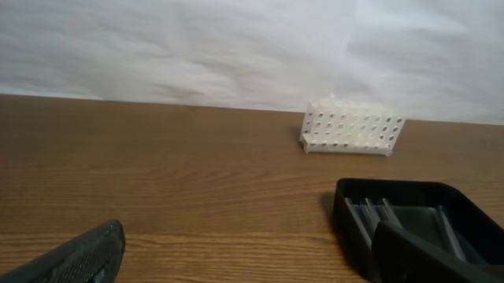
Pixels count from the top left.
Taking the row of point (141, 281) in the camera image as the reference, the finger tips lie above it.
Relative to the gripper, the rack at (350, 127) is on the right.
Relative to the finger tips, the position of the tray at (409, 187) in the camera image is higher.
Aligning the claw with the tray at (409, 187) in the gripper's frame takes 23 centimetres to the right and 14 centimetres down.
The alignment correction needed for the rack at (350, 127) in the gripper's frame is 18 centimetres to the right and 11 centimetres down.
